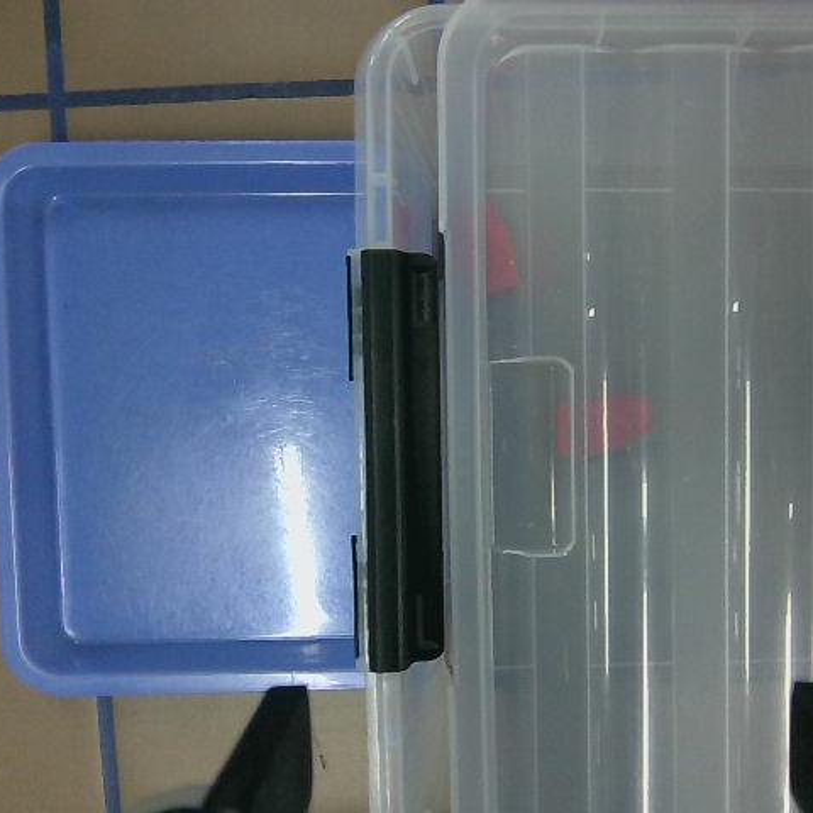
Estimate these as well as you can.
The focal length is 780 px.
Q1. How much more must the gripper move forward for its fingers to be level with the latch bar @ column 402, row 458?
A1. The forward distance from the fingertips along the tool axis to the latch bar @ column 402, row 458 is 17.4 centimeters.

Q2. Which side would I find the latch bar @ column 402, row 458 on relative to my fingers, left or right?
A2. In this image, the latch bar @ column 402, row 458 sits on the gripper's left.

